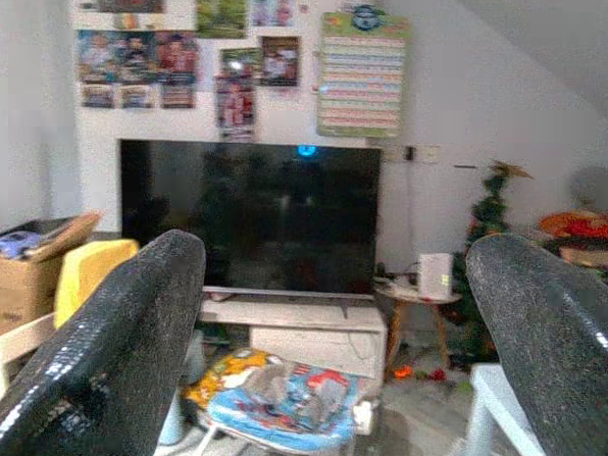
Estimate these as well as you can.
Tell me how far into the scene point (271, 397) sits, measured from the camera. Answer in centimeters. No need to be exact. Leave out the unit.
122

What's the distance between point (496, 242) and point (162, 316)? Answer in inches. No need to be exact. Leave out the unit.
3

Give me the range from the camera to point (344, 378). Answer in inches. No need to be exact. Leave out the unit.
53

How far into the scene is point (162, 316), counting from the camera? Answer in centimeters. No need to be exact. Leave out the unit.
7

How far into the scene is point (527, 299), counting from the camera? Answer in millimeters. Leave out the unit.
78

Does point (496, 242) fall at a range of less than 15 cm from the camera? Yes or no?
yes

